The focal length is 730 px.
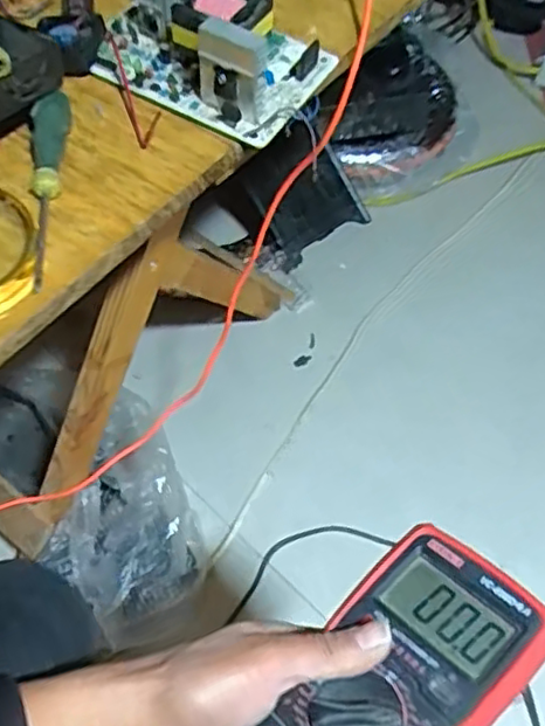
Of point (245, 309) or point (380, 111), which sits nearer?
point (245, 309)

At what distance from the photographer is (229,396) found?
3.332 feet

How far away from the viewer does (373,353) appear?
105.5 cm

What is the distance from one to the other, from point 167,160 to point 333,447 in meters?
0.573

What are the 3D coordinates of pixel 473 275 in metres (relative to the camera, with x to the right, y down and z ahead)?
(0.303, -0.132, 1.130)

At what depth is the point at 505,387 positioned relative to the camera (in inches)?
40.81

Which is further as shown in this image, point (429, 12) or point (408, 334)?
point (429, 12)

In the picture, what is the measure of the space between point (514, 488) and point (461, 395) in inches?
5.68

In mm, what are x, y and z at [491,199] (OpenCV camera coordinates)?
(351, -262, 1202)

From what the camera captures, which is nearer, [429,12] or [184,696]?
[184,696]

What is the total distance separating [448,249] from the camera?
1.154 meters

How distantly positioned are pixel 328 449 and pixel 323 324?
8.07 inches

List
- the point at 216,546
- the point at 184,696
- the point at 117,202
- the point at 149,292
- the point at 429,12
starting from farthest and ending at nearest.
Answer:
the point at 429,12, the point at 216,546, the point at 149,292, the point at 117,202, the point at 184,696

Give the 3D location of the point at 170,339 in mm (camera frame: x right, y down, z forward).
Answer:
(-144, -33, 1026)

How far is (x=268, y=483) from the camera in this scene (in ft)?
3.094

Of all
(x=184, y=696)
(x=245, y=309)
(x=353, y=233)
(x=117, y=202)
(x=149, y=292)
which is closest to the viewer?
(x=184, y=696)

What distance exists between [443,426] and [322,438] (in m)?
0.171

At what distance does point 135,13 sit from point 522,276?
76.3 centimetres

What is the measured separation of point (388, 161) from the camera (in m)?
1.193

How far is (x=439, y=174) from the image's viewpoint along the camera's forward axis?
121.2 centimetres

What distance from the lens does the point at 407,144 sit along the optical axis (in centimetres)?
119.7

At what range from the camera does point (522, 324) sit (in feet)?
3.574

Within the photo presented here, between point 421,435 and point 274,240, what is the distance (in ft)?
1.146
